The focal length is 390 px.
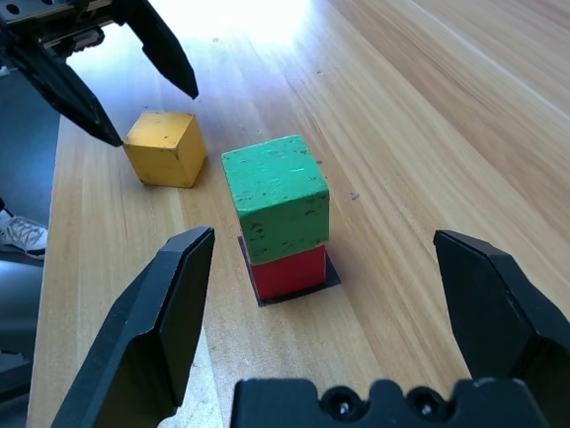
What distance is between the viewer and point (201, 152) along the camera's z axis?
29.5 cm

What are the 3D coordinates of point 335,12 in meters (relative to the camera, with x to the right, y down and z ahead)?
(0.059, -0.236, 0.459)

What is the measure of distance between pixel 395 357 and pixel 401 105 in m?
0.22

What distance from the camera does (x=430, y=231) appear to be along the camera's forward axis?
24.3 cm

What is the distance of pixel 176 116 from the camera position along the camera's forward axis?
280 millimetres

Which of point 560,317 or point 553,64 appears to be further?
point 553,64

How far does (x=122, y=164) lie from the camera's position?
309 mm

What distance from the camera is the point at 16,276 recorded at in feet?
1.33

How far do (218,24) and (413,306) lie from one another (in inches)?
15.79

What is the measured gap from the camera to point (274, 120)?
332mm

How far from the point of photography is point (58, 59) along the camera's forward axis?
0.759 ft

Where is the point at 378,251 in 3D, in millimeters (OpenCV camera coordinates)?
(57, 23, 237)

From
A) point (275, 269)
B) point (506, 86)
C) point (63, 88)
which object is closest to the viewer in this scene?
point (275, 269)

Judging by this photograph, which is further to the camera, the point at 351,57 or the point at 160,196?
the point at 351,57

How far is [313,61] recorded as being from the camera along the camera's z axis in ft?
1.27

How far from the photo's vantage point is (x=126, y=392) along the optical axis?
0.239 ft

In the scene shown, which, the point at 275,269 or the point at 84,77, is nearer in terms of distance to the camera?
the point at 275,269

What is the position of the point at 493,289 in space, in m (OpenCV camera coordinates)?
(0.051, 0.018, 0.093)

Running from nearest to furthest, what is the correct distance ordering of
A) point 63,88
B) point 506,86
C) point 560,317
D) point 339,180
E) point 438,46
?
point 560,317 → point 63,88 → point 339,180 → point 506,86 → point 438,46

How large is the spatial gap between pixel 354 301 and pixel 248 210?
3.58 inches

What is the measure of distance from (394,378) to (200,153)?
0.665 feet

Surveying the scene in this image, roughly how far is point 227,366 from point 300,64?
0.971 ft

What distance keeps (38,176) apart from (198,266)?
1607 millimetres
